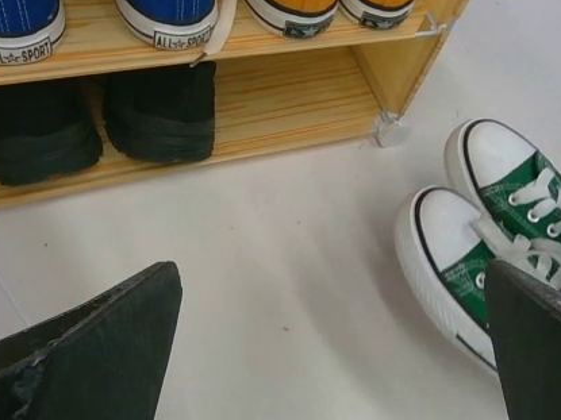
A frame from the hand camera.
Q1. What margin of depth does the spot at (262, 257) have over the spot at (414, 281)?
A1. The spot at (262, 257) is farther by 13 cm.

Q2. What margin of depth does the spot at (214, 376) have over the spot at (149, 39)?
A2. The spot at (214, 376) is farther by 6 cm.

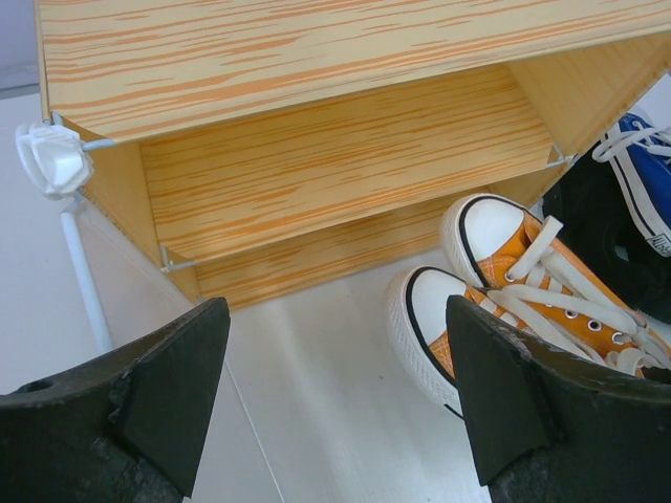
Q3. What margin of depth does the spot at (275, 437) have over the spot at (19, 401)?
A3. The spot at (275, 437) is farther by 37 cm.

